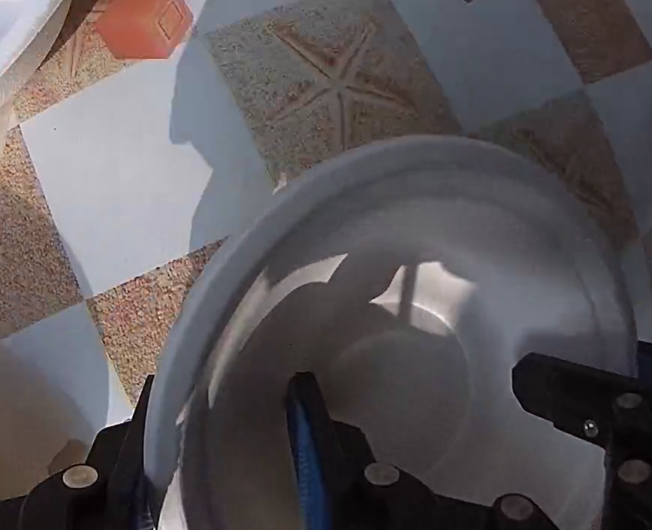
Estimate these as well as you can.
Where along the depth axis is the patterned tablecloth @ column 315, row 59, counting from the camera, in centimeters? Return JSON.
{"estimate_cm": 13.5}

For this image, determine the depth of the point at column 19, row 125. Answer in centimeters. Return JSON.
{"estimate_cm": 11.8}

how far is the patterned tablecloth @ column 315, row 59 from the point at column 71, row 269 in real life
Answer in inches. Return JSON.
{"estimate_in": 3.9}

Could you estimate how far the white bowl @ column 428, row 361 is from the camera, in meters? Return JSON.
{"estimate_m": 0.132}

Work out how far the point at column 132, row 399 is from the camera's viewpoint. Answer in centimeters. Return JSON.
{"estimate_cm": 12.5}

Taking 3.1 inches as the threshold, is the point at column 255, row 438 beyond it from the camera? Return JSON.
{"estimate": true}

